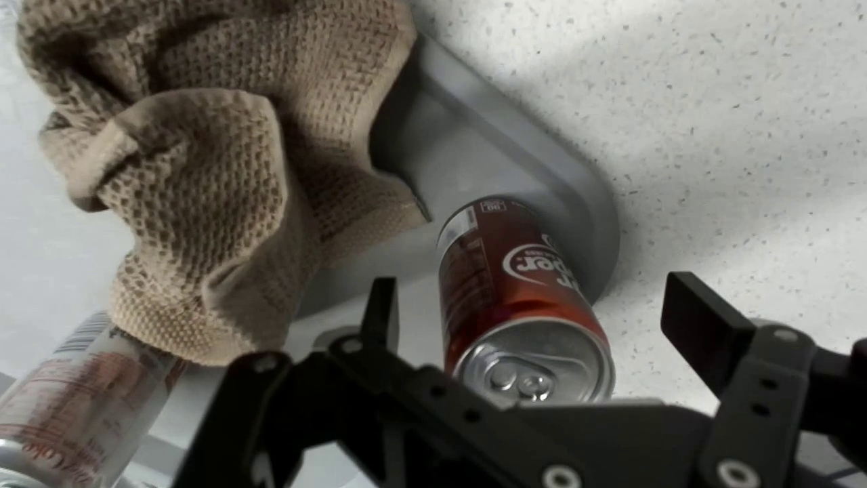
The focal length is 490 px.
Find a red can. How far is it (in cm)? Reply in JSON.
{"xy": [528, 354], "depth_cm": 15.9}
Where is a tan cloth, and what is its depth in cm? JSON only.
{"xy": [215, 93], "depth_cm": 18.0}
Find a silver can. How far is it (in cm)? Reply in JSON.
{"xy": [79, 411], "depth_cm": 19.4}
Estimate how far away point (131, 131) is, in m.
0.164
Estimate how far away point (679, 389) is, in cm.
30.6
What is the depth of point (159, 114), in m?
0.170
